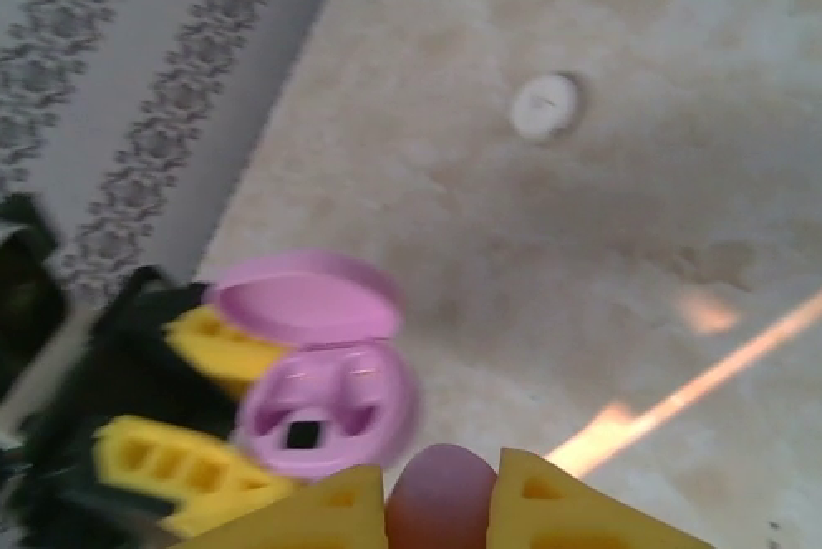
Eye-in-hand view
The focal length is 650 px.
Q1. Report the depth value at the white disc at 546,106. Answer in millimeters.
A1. approx. 443 millimeters

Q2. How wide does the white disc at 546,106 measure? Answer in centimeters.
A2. approx. 5 centimeters

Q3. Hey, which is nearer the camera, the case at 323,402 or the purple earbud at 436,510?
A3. the purple earbud

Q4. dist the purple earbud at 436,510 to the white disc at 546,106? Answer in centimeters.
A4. approx. 39 centimeters

